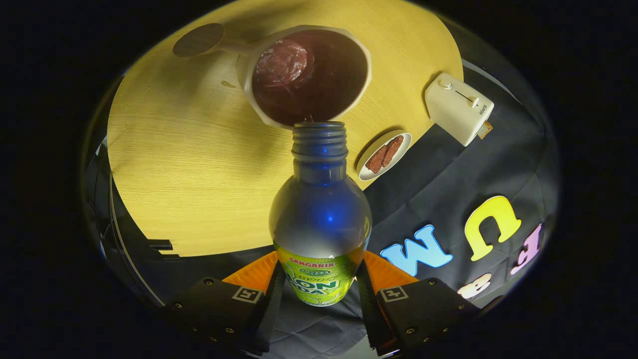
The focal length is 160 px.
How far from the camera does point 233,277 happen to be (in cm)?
8.3

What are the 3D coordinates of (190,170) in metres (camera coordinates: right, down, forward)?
(-0.203, -0.028, 0.187)

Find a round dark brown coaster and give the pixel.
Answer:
(199, 40)

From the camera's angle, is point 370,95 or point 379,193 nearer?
point 370,95

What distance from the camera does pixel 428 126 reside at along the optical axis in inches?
18.04

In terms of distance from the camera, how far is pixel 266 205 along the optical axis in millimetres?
377

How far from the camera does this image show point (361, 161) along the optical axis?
400 millimetres

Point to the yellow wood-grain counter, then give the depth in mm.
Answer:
(189, 164), 179 mm

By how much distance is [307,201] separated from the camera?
0.079 meters

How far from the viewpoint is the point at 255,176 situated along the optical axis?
280mm

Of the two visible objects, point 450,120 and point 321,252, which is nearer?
point 321,252

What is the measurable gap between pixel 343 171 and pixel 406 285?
8.8cm

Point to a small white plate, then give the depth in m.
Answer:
(383, 156), 0.441 m

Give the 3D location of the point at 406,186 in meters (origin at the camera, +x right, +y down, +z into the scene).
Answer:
(0.372, 0.001, 0.660)

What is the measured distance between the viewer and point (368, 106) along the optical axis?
267 mm

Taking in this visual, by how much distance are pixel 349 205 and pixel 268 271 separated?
8.3 cm

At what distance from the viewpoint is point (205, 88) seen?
113mm

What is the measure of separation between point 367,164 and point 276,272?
1.279 ft

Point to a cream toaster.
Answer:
(458, 107)

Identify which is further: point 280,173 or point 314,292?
point 280,173

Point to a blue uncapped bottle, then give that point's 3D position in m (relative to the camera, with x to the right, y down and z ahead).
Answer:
(320, 209), at (-0.001, 0.013, 0.077)

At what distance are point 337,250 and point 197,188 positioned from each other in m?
0.266

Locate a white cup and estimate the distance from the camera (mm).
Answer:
(305, 74), 135 mm
